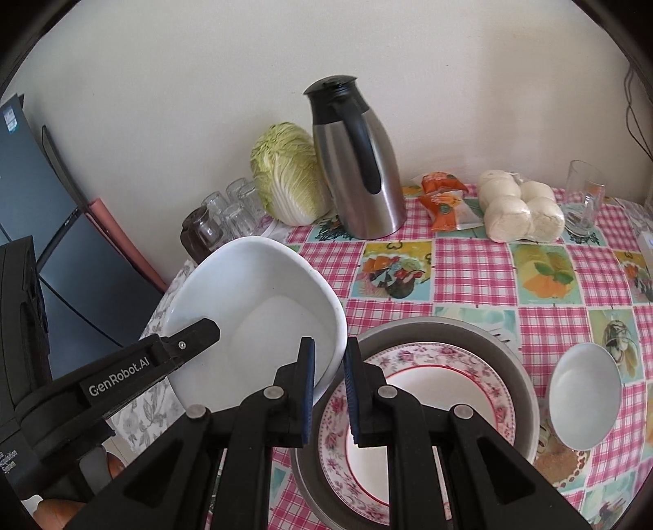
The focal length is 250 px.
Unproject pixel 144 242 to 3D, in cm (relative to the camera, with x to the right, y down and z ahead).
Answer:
(-101.6, -21.2, 112.8)

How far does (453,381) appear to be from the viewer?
21.5cm

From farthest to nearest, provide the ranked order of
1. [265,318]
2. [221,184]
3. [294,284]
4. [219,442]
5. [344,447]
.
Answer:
[221,184] > [344,447] > [265,318] > [294,284] > [219,442]

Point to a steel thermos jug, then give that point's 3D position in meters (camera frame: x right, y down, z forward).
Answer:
(363,171), at (0.049, -0.138, 0.294)

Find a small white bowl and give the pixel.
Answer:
[584,387]

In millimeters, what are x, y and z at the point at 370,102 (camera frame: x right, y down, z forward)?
(91, -356, 404)

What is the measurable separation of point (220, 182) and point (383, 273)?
0.589m

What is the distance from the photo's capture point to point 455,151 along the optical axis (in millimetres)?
432

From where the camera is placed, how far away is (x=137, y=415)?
1.149 feet

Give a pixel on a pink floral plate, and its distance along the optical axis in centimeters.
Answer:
(429, 363), 23.1 centimeters

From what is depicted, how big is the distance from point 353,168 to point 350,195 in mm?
49

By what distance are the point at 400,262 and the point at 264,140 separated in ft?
1.025

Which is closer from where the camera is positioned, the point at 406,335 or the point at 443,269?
the point at 406,335

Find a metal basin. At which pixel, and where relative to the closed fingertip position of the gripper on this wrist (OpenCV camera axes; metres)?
[449, 330], offset (0.125, 0.015, 0.099)

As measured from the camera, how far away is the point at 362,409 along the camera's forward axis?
2.79 inches

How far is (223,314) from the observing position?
167 millimetres

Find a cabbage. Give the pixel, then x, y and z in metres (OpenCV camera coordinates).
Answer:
(286, 179), at (-0.068, -0.176, 0.410)

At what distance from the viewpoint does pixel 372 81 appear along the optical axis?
1.195ft

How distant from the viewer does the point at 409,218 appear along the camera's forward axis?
1.434ft

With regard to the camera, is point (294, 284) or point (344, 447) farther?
point (344, 447)

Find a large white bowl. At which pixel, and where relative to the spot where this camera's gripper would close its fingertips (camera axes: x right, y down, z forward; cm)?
(253, 322), offset (-5.4, -0.5, 4.8)

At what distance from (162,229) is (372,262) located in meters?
1.039

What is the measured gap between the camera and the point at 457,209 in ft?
1.152
